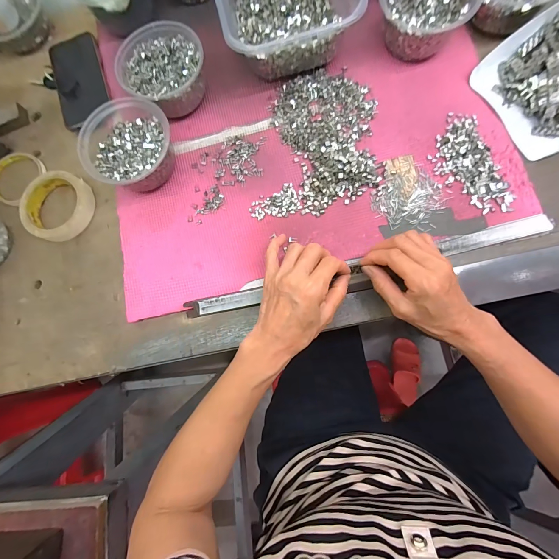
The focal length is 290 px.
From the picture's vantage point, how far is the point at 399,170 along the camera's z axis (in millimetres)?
375

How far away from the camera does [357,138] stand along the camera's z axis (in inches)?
15.32

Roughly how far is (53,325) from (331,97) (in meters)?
0.491

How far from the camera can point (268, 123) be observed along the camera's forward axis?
16.08 inches

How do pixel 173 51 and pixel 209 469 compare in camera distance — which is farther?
pixel 173 51

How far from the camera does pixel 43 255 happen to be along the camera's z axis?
41.5 cm

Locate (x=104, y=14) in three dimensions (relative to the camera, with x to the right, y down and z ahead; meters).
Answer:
(-0.255, -0.386, 0.426)

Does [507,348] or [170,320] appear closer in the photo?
[507,348]

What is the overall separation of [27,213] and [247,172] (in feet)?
1.051

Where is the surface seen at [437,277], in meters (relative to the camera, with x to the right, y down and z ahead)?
(0.148, -0.002, 0.274)

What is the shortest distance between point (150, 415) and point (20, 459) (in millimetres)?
509

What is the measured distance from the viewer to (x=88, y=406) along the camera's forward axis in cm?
72.6

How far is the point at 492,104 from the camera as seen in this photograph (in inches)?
15.01

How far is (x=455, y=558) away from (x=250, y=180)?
0.424m

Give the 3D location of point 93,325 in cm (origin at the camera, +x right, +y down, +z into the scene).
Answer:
(-25.0, 6.2, 39.4)

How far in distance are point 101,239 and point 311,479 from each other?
0.437 meters

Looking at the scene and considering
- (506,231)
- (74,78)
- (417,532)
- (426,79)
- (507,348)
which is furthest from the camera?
(74,78)

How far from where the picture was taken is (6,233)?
42.5cm

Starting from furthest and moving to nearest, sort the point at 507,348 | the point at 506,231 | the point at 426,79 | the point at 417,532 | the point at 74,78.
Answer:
the point at 74,78, the point at 426,79, the point at 506,231, the point at 507,348, the point at 417,532

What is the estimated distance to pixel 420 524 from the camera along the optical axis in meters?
0.252

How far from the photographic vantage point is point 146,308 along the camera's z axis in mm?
375

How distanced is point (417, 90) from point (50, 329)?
1.947ft

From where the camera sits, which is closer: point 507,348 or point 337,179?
point 507,348
